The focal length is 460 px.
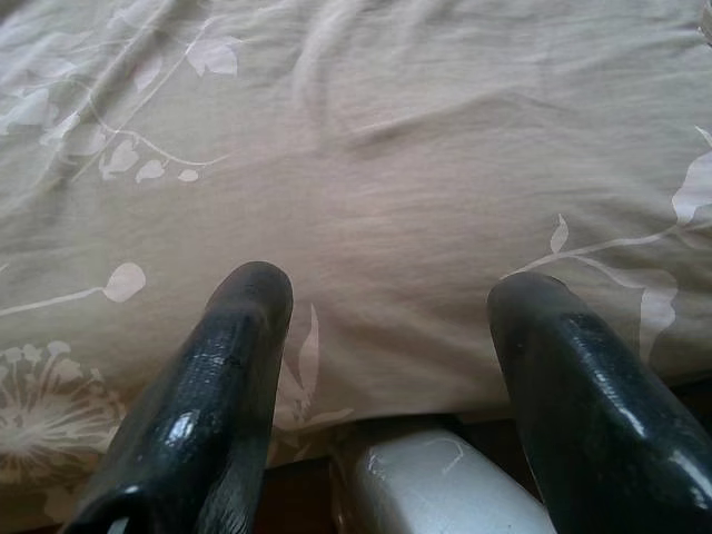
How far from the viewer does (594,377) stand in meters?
0.06

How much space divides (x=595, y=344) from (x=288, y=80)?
255mm

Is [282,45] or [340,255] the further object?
[282,45]

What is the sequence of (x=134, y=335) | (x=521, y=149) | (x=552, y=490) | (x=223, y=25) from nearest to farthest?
1. (x=552, y=490)
2. (x=134, y=335)
3. (x=521, y=149)
4. (x=223, y=25)

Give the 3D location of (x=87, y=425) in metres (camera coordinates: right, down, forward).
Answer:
(-0.131, 0.078, 0.218)

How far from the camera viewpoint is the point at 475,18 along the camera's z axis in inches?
11.44

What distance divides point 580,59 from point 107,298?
12.05 inches

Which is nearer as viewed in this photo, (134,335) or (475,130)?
(134,335)

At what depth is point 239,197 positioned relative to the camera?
24.3 centimetres

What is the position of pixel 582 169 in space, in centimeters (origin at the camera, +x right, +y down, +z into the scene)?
(12.5, -5.3, 24.6)

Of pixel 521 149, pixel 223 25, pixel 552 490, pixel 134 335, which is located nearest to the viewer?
pixel 552 490

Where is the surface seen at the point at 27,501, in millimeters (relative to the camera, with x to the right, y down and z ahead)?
(-184, 132, 251)

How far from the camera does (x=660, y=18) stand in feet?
0.94

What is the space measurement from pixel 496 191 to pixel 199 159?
6.53 inches

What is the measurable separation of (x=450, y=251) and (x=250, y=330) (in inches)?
6.88

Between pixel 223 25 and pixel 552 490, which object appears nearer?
pixel 552 490

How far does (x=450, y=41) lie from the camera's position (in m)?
0.28

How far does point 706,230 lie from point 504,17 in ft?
0.59

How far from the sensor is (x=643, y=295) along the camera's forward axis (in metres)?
0.23

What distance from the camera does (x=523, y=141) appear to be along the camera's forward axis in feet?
0.83

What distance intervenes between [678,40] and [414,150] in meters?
0.19

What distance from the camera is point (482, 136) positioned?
0.26m

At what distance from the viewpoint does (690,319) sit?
0.23 m
